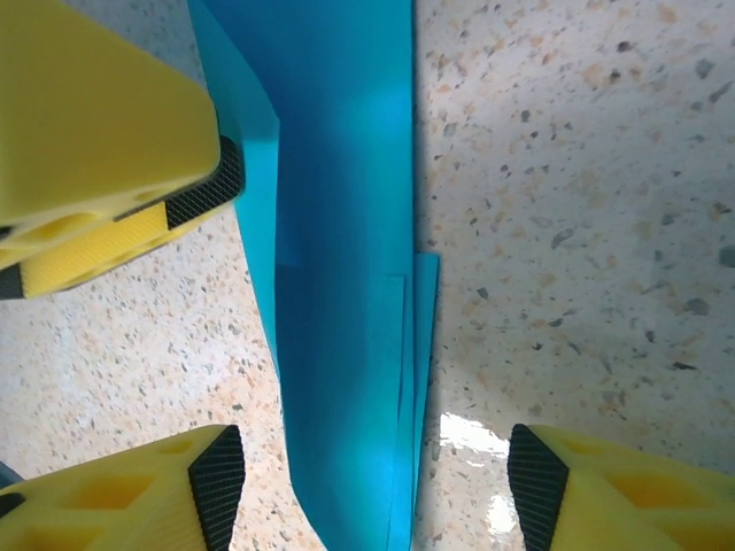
Would you say the partly teal-blue paper sheet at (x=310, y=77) is left or right of the gripper? Left.
What distance along the pointing axis separates the jaws from the partly teal-blue paper sheet (metres)? 0.074 metres.
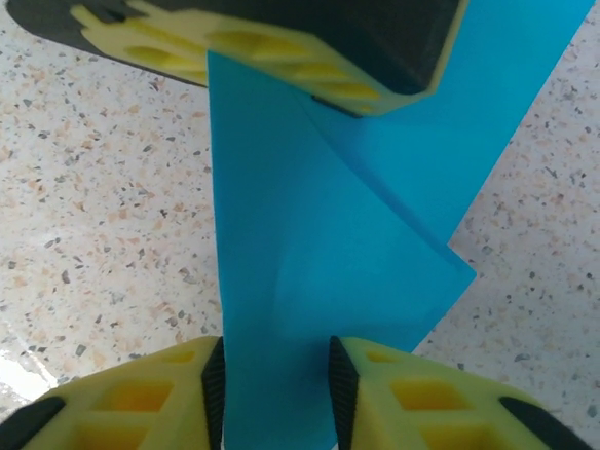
Would you say the partly teal-blue paper sheet at (x=340, y=209) is left or right of the gripper? Right.
What distance along the pointing axis separates the jaws from the partly teal-blue paper sheet at (x=340, y=209) (metres)? 0.031 metres.
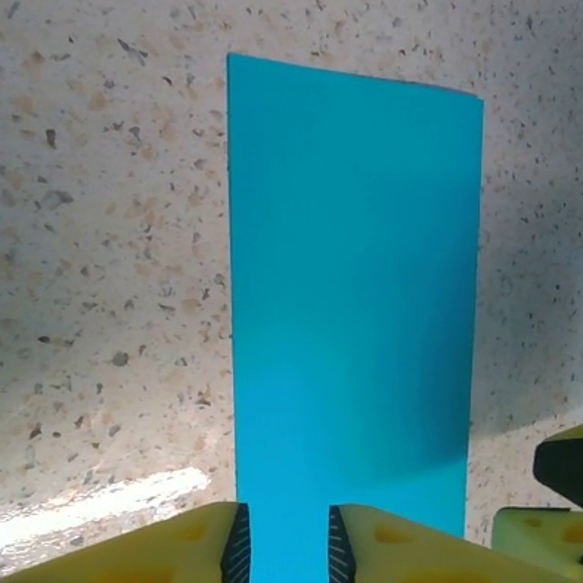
Would you say the teal-blue paper sheet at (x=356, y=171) is left or right of the gripper? Right.
What distance along the pointing axis separates the jaws from the teal-blue paper sheet (metres)? 0.097 metres.
